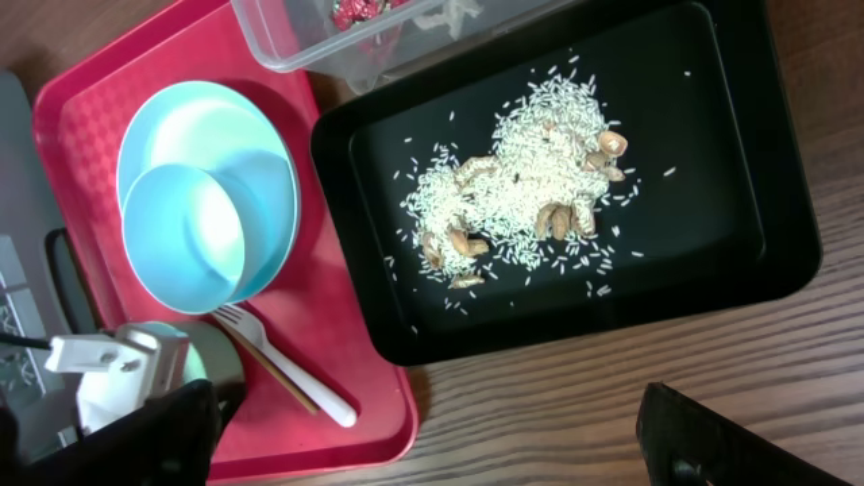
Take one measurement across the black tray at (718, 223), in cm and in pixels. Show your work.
True span ≈ 27.2 cm
Opposite edges: (337, 232), (789, 124)
Span in the image = sqrt((789 - 337)^2 + (232 - 124)^2) = 465 px
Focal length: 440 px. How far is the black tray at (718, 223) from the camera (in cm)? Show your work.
Depth = focal length * true span / span in the image = 440 * 27.2 / 465 = 25.7 cm
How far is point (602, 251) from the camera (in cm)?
29.3
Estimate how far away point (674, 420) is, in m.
0.08
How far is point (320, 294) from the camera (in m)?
0.36
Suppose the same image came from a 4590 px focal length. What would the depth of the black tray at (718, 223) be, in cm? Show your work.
Depth = focal length * true span / span in the image = 4590 * 27.2 / 465 = 268.5 cm
